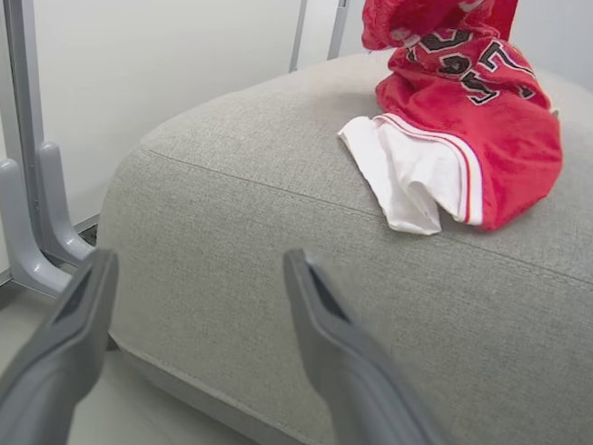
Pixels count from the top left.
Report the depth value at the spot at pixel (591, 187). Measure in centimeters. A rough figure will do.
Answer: 38 centimeters
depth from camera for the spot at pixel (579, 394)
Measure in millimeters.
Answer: 301 millimeters
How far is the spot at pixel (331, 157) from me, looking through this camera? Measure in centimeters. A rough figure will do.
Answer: 38 centimeters
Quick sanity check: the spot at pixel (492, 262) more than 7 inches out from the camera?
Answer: Yes
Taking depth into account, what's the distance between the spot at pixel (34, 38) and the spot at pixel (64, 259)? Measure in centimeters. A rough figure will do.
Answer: 33 centimeters
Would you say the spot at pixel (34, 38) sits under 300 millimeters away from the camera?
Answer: No
